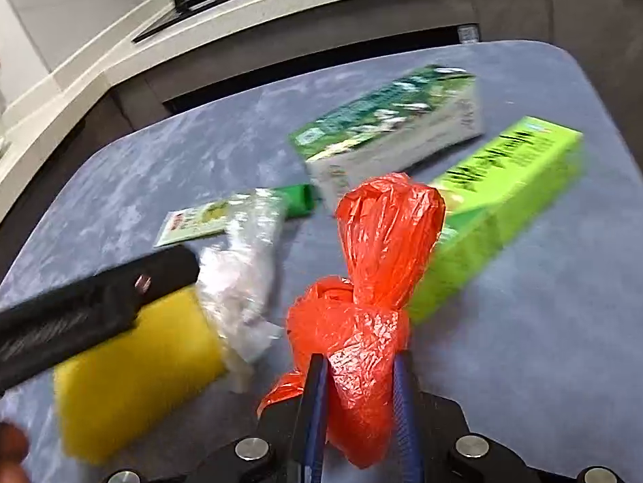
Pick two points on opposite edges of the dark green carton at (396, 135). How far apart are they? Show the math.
True size ≈ 5.4 cm
Endpoints: (374, 90), (411, 166)
Size in pixels = √((411 - 374)² + (166 - 90)²) = 85 px
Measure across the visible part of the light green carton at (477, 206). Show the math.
True size ≈ 5.2 cm
Endpoints: (444, 172), (511, 242)
Size in pixels = √((511 - 444)² + (242 - 172)²) = 97 px
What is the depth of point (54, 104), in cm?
63.6
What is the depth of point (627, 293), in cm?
17.8
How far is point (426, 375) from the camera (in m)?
0.185
